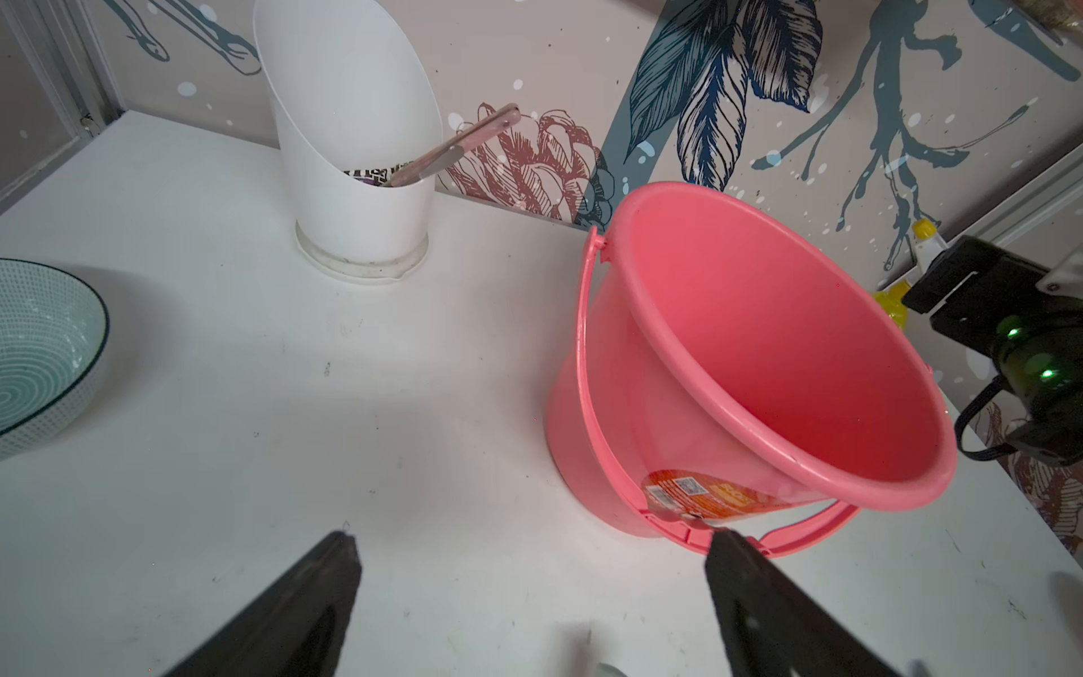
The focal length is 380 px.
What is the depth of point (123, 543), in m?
0.20
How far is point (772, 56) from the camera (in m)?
0.45
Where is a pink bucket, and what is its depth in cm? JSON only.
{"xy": [671, 447], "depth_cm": 19.5}
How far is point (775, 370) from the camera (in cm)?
30.9
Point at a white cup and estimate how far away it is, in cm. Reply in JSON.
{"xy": [355, 109], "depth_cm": 31.5}
